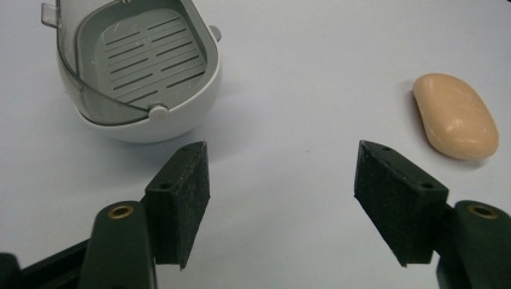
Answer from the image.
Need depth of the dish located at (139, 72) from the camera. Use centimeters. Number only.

17.0

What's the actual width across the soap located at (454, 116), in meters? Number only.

0.056

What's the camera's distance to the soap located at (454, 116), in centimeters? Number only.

20.2

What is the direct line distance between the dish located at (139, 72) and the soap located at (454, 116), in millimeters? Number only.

235

